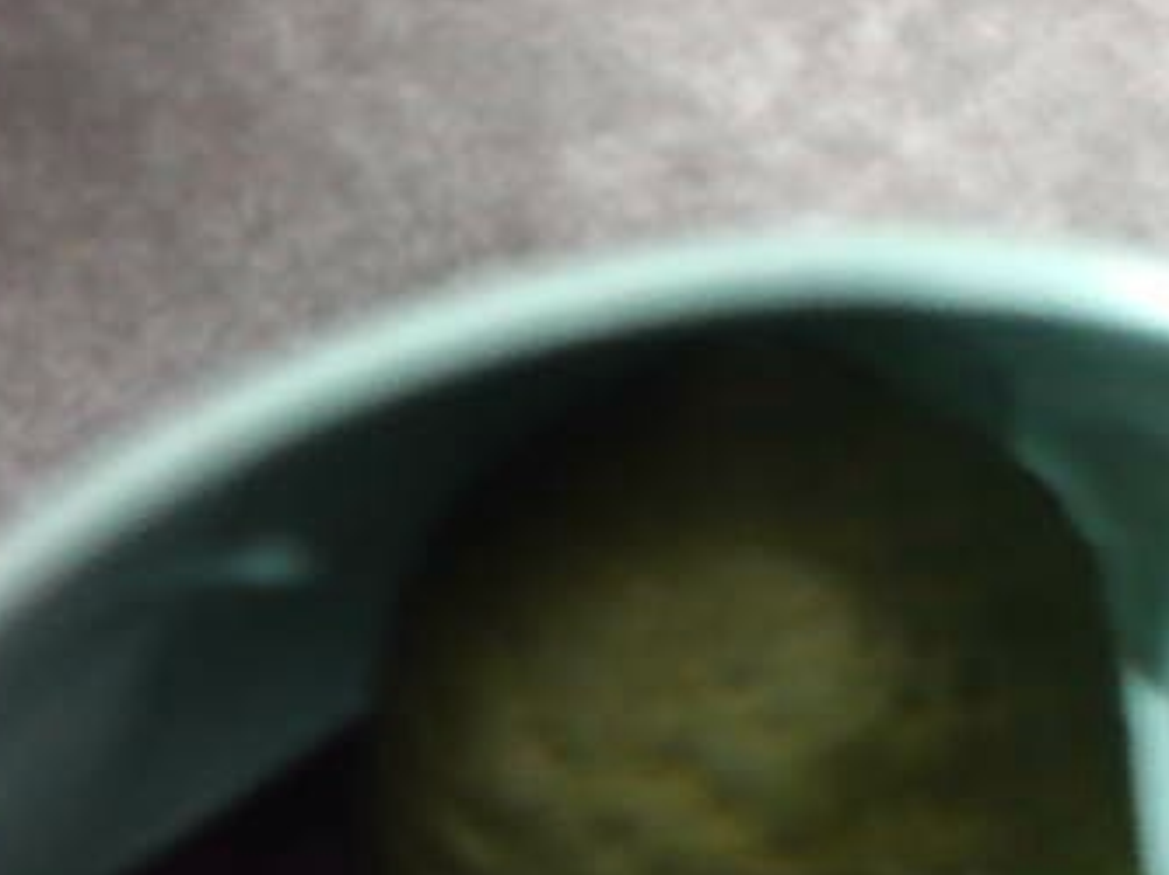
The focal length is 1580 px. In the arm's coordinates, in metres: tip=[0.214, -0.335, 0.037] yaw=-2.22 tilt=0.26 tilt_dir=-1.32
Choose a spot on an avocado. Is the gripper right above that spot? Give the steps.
Avocado: at (757, 810)
Where the gripper would land: (830, 733)
Error right in the picture ~ -0.010 m
Error up in the picture ~ 0.011 m, ignoring height (the point only appears below the landing spot because of the viewpoint)
Picture right, in the arm's axes = (cos(yaw), sin(yaw)) = (cos(-2.22), sin(-2.22)) = (-0.605, -0.797)
Picture up, in the arm's axes = (-sin(yaw), cos(yaw)) = (0.797, -0.605)
Move = error right * picture right + error up * picture up = -0.010 * (-0.605, -0.797) + 0.011 * (0.797, -0.605) = (0.015, 0.001) m
Target = tip + move = (0.214, -0.335) + (0.015, 0.001) = (0.229, -0.334) m
Length of the move = sqrt(0.015**2 + 0.001**2) = 0.015 m
Lined up (within 0.02 m)? 0.015 < 0.02, so yes
